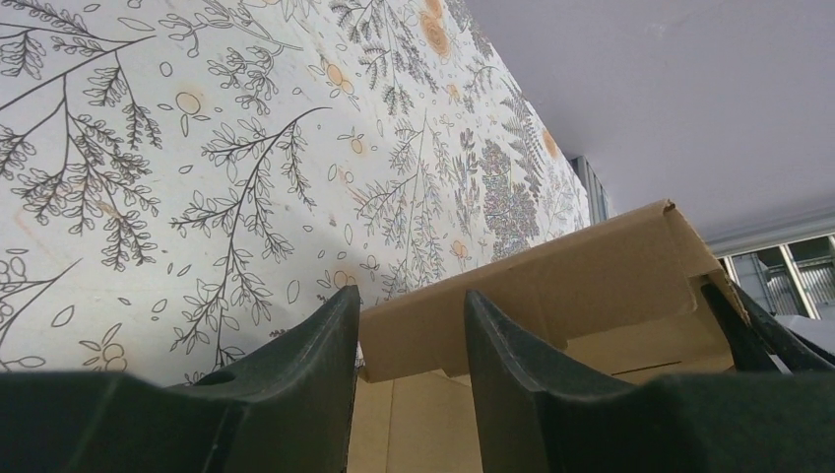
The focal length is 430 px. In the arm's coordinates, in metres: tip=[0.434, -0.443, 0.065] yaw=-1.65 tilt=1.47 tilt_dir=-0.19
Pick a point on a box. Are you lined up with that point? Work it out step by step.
Box: at (599, 290)
Spot straight below the gripper: (390, 302)
Error right in the picture ≈ 0.017 m
Error up in the picture ≈ -0.010 m (measured in the arm's xy plane; from this camera angle, the point appears above the landing spot)
Picture right, in the arm's axes = (cos(yaw), sin(yaw)) = (cos(-1.65), sin(-1.65)) = (-0.079, -0.997)
Picture up, in the arm's axes = (-sin(yaw), cos(yaw)) = (0.997, -0.079)
Move = error right · picture right + error up · picture up = 0.017 · (-0.079, -0.997) + (-0.010) · (0.997, -0.079) = (-0.011, -0.016) m
New position = tip + move = (0.434, -0.443) + (-0.011, -0.016) = (0.423, -0.459) m
Length of the move = √((-0.011)² + (-0.016)²) = 0.019 m
Lined up (within 0.02 m)? 0.019 < 0.02, so yes
